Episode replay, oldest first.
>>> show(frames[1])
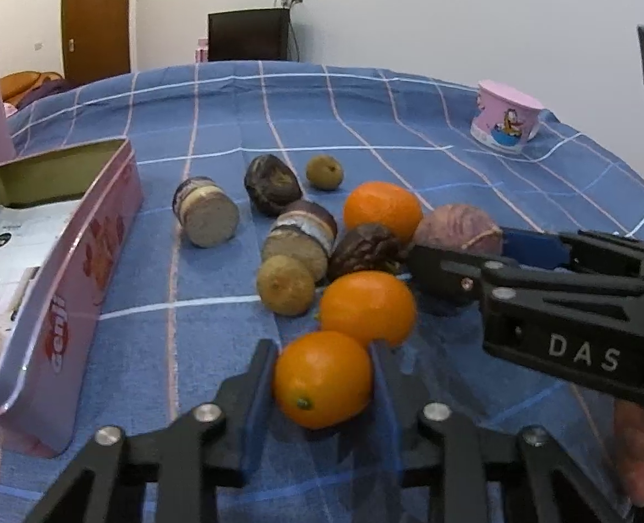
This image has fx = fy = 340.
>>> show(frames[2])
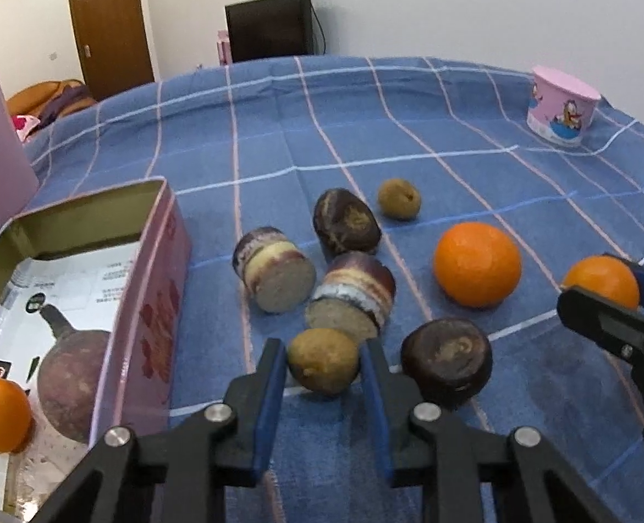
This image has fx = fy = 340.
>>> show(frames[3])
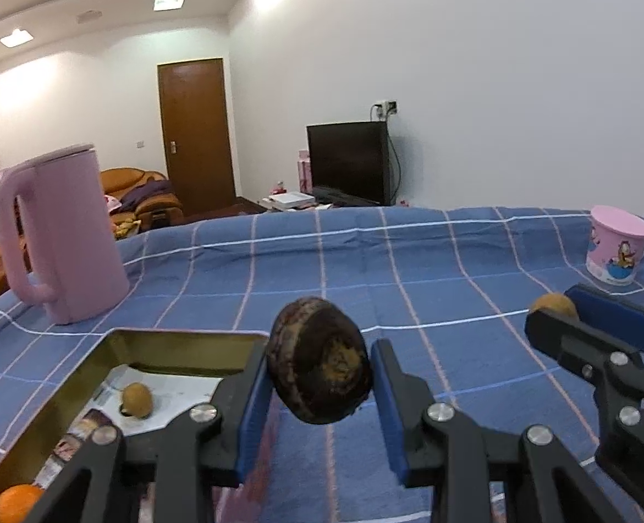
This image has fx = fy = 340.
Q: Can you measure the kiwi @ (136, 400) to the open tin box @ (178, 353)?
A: Looks like 5.6 cm.
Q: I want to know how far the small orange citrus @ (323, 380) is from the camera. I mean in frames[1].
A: I'd estimate 9.4 cm.
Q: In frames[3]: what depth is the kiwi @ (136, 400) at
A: 20.2 cm.
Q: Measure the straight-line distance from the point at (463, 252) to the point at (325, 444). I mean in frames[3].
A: Roughly 32.2 cm in a straight line.
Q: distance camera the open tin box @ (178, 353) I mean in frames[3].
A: Close to 24.8 cm.
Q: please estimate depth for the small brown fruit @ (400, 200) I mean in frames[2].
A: Somewhere near 20.7 cm.
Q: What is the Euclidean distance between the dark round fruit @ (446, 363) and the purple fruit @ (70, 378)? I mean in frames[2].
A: Around 13.7 cm, point to point.
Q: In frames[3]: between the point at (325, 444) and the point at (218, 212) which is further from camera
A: The point at (218, 212), I'd say.
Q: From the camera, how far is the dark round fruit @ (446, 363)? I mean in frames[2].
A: Looks like 11.8 cm.
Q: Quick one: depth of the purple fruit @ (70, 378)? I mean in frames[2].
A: Depth: 8.6 cm.
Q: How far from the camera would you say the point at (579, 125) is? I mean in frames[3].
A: About 81.3 cm from the camera.
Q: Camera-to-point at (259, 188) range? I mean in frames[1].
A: Maybe 20.4 cm.
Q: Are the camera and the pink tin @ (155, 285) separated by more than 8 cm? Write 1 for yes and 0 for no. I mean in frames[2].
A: 1
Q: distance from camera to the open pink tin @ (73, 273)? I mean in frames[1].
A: The depth is 11.8 cm.
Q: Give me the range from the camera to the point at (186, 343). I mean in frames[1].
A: The camera is 13.3 cm from the point at (186, 343).
